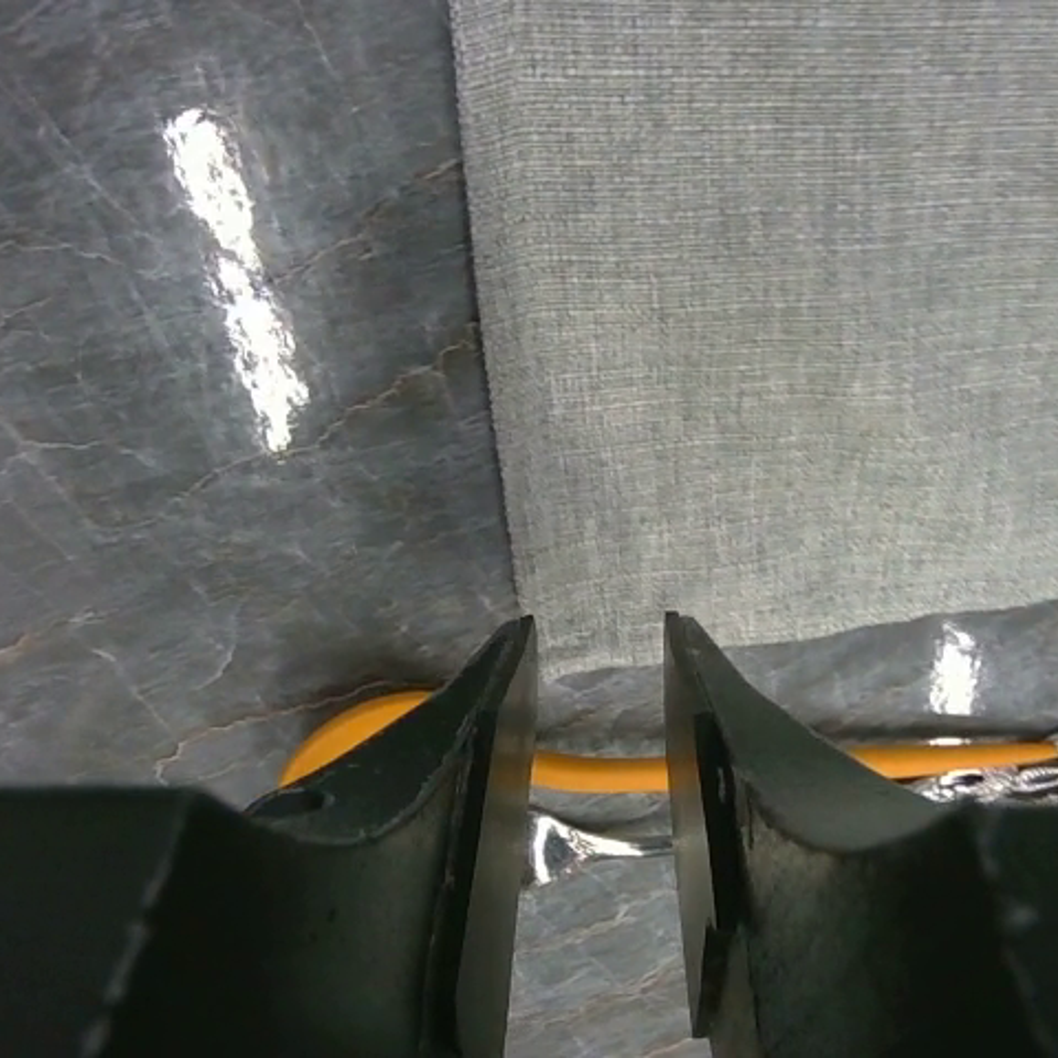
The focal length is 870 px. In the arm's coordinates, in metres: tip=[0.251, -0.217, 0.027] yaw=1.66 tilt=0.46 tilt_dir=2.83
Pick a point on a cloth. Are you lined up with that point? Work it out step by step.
Cloth: pixel (891, 307)
Spot straight below the gripper: (580, 589)
Offset right in the picture ≈ 0.056 m
Offset up in the picture ≈ 0.051 m
Picture right, in the arm's axes = (cos(yaw), sin(yaw)) = (cos(1.66), sin(1.66)) = (-0.089, 0.996)
Picture up, in the arm's axes = (-sin(yaw), cos(yaw)) = (-0.996, -0.089)
Move = offset right * picture right + offset up * picture up = 0.056 * (-0.089, 0.996) + 0.051 * (-0.996, -0.089) = (-0.056, 0.051) m
Target = tip + move = (0.251, -0.217) + (-0.056, 0.051) = (0.195, -0.166) m
Distance to move = sqrt((-0.056)^2 + 0.051^2) = 0.076 m
Lined up (within 0.02 m)? 0.076 >= 0.02, so no
